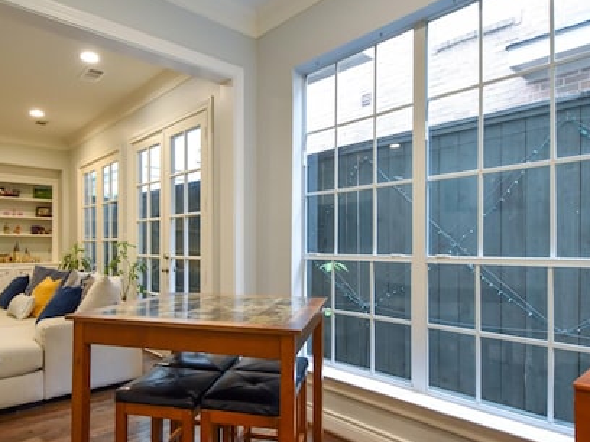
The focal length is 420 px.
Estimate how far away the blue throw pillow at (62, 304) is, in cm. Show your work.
Edge pixels: (36, 321), (82, 287)
Actual span ≈ 44.9 cm
Span in the image = √((82 - 36)² + (321 - 287)²) = 57 px
Depth = focal length × actual span / span in the image = 420 × 44.9 / 57 = 330.8 cm
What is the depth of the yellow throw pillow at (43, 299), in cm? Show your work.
Edge pixels: (57, 278), (31, 316)
Actual span ≈ 44.2 cm
Span in the image = √((57 - 31)² + (316 - 278)²) = 46 px
Depth = focal length × actual span / span in the image = 420 × 44.2 / 46 = 403.6 cm
